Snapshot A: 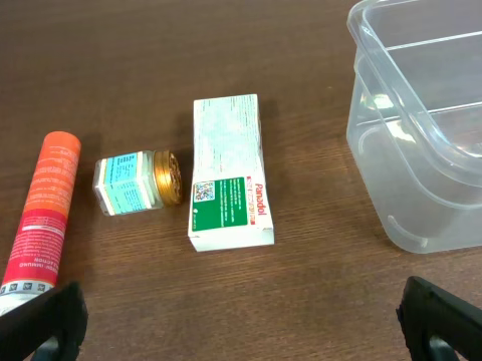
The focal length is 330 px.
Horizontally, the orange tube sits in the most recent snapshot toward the left.
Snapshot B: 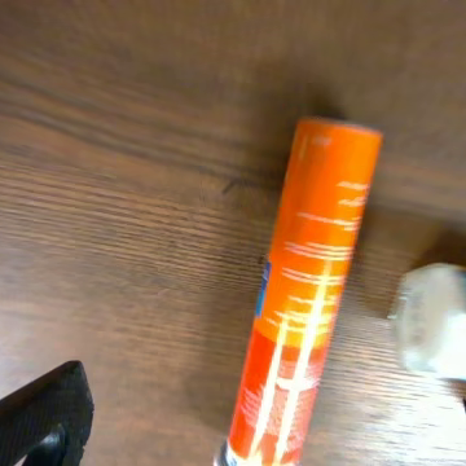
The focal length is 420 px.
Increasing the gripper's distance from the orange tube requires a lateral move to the left.
